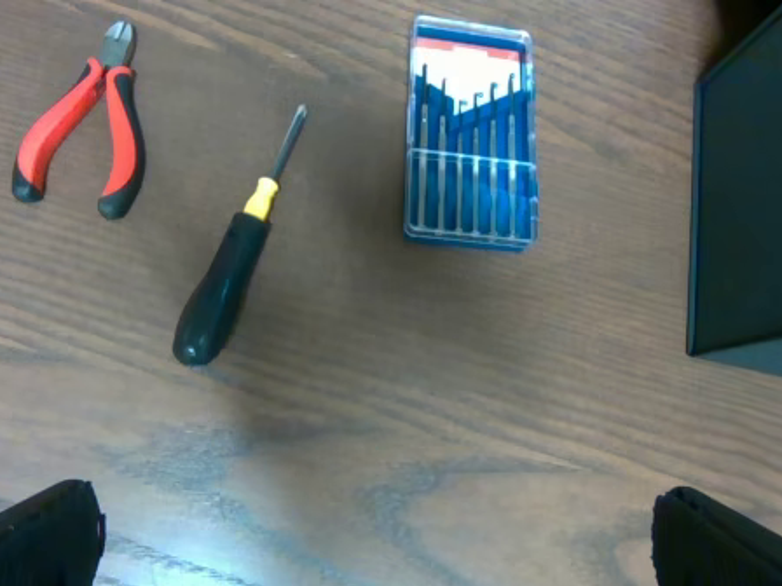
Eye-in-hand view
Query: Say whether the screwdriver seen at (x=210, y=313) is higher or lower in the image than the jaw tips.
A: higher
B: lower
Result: A
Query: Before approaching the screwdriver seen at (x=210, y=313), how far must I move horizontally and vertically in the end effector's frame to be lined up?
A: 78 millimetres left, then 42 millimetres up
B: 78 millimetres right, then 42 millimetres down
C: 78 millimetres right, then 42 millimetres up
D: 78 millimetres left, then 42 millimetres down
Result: D
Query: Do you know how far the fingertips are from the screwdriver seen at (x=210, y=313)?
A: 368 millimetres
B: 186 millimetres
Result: B
